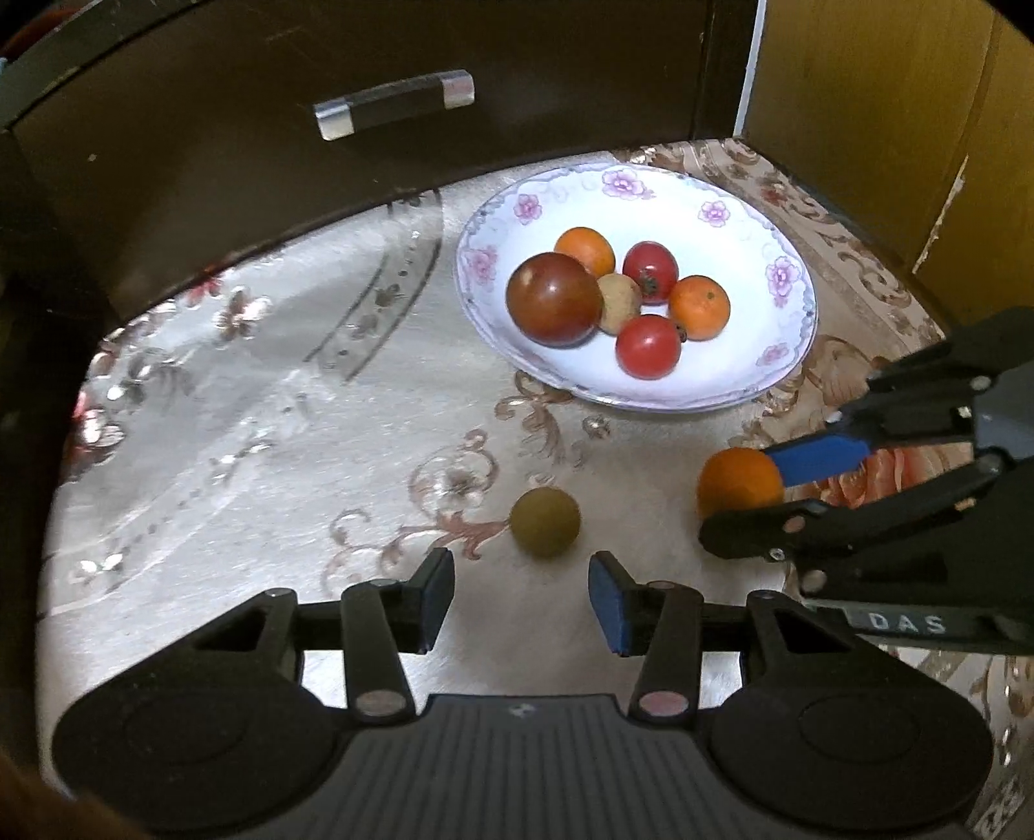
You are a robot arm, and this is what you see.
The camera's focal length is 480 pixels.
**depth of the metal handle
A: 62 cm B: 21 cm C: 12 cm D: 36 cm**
B

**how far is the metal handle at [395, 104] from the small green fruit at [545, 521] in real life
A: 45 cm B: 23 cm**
B

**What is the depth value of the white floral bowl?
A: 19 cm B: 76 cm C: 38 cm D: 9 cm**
A

